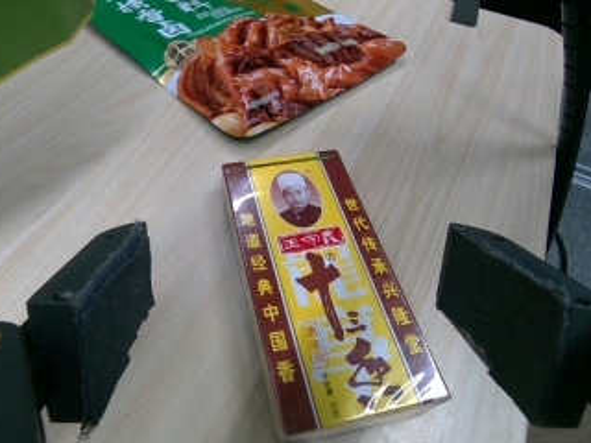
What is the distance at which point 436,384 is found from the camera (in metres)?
0.140

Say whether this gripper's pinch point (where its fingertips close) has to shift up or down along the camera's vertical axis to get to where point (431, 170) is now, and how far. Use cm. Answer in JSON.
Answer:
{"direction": "up", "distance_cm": 3.7}

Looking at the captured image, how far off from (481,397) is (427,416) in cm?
2.4

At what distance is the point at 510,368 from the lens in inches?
3.18

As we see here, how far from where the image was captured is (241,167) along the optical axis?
0.621 feet

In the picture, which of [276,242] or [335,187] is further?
[335,187]

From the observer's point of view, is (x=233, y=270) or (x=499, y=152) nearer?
(x=233, y=270)

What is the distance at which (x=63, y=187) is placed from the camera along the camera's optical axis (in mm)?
198

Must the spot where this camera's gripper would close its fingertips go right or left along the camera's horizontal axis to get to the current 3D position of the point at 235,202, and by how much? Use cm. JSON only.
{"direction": "left", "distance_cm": 2.6}

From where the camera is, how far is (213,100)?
0.242m

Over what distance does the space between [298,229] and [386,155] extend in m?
0.095

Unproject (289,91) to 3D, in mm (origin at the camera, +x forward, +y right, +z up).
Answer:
(253, -5, 82)

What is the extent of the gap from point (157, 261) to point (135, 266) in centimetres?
10.0

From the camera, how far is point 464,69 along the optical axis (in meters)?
0.303

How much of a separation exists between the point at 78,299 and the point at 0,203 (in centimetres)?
16.9

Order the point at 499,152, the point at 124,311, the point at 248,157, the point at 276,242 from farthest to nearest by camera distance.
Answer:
the point at 499,152, the point at 248,157, the point at 276,242, the point at 124,311

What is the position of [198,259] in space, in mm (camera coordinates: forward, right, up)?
(184, -45, -18)

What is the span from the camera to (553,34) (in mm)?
348

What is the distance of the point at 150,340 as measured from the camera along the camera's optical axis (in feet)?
0.523

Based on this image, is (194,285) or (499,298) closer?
(499,298)

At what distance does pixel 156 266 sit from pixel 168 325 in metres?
0.029

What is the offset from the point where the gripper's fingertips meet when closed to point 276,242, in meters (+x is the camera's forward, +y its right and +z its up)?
(0.052, -0.008, -0.001)

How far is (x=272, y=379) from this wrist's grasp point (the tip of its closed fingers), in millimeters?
50

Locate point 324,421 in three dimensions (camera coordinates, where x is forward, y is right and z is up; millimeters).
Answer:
(128, 9, -64)

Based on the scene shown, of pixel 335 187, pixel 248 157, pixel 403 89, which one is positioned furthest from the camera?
pixel 403 89

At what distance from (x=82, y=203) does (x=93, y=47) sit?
0.144 meters

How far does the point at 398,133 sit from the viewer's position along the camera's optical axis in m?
0.252
